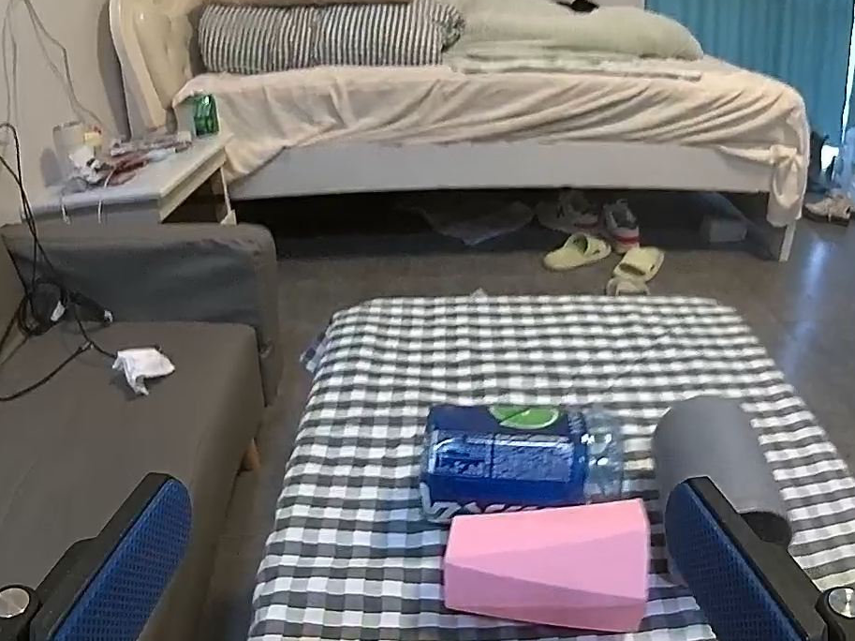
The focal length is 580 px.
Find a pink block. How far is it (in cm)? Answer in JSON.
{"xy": [570, 568], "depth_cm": 23.9}
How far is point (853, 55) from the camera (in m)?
2.70
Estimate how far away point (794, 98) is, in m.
1.46
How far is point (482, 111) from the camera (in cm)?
154.1
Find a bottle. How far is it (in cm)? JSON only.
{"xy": [487, 458], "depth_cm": 29.5}
